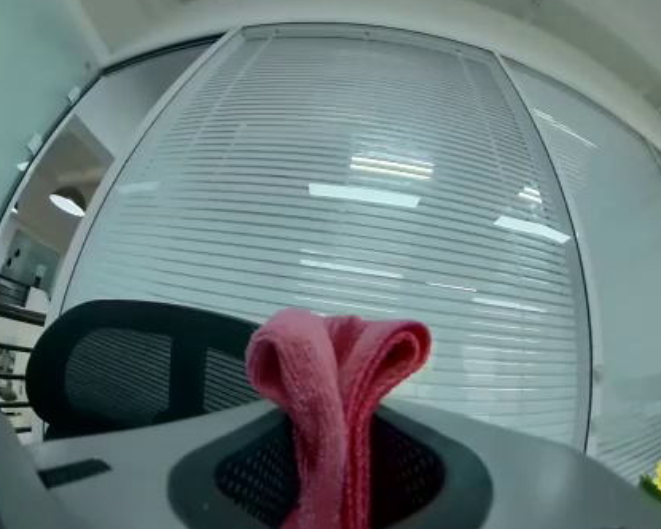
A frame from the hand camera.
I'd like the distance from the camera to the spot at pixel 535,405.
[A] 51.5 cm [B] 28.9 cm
[B]
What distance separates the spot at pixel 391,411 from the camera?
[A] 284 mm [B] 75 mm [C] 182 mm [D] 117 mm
[B]
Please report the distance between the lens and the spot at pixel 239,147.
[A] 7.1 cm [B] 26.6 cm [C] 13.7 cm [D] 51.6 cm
[D]
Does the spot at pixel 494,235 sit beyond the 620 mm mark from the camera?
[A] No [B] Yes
[A]
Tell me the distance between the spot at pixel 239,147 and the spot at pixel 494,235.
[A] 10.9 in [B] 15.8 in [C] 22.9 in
[C]
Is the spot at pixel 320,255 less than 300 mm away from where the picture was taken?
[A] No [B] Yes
[A]
